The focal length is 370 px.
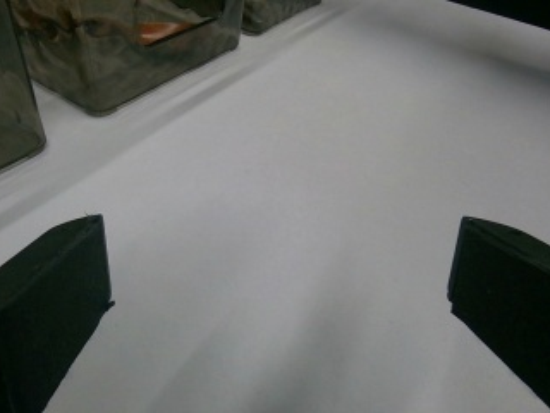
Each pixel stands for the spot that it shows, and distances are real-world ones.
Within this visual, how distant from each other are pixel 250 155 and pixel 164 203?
0.062 meters

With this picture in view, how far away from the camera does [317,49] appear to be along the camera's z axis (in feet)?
1.104

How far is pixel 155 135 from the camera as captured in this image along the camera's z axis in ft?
0.702

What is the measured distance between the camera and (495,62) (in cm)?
38.6

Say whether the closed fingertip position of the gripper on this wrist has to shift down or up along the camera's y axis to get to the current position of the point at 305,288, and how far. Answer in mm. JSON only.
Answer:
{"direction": "down", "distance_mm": 28}

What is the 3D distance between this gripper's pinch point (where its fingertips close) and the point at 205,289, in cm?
5.5

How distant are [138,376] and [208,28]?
232mm

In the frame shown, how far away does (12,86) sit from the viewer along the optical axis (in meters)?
0.156

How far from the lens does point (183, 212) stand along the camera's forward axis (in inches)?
7.01

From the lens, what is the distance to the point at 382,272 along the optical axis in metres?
0.177

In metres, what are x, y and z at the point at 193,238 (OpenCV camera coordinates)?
(-0.038, 0.015, 0.169)

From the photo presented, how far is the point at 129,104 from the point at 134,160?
5.4 cm

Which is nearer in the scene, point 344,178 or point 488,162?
point 344,178

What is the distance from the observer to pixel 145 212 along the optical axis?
174mm

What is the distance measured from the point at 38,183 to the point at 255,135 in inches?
4.85

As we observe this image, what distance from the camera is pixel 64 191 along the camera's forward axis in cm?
17.2

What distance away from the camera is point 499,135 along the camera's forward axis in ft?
0.942

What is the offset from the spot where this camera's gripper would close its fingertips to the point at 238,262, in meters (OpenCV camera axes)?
(-0.017, 0.017, 0.051)

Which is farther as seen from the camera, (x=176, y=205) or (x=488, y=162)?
(x=488, y=162)

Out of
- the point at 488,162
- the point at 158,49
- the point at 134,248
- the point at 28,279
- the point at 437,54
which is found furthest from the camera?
the point at 437,54

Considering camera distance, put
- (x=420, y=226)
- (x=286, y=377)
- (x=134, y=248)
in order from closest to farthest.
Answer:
(x=286, y=377) → (x=134, y=248) → (x=420, y=226)

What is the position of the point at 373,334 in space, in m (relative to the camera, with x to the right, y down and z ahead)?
(0.039, 0.052, 0.154)

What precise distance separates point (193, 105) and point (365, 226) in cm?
13.4

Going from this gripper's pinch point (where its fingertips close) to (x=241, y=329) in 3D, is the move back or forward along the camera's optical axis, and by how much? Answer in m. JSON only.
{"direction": "forward", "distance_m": 0.030}

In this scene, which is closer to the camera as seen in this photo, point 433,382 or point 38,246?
point 38,246

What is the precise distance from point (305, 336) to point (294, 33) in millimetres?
292

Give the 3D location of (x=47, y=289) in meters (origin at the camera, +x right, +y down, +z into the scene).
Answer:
(-0.043, 0.016, 0.067)
